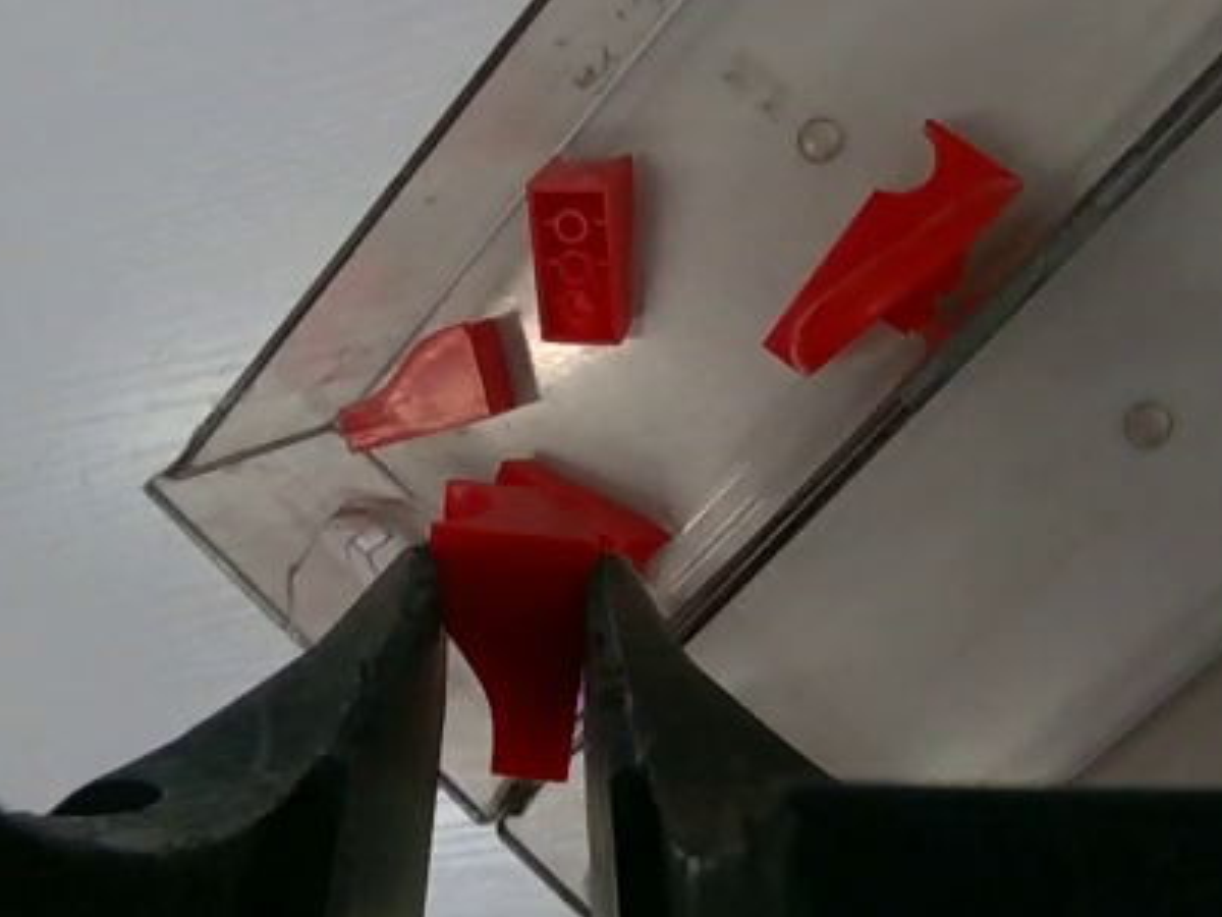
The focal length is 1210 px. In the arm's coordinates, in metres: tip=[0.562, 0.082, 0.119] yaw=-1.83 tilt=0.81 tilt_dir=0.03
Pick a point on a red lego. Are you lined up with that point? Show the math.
Red lego: pixel (526, 588)
Going straight down, the gripper lands at: (516, 579)
Offset right in the image ≈ 0.004 m
Offset up in the image ≈ 0.001 m
Image right, in the arm's axes = (cos(yaw), sin(yaw)) = (cos(-1.83), sin(-1.83)) = (-0.256, -0.967)
Image up, in the arm's axes = (-sin(yaw), cos(yaw)) = (0.967, -0.256)
Move = offset right × image right + offset up × image up = 0.004 × (-0.256, -0.967) + 0.001 × (0.967, -0.256) = (0.000, -0.004) m
Target = tip + move = (0.562, 0.082) + (0.000, -0.004) = (0.562, 0.078) m
Length of the move = √(0.000² + (-0.004)²) = 0.004 m
Lined up (within 0.02 m)? 0.004 < 0.02, so yes
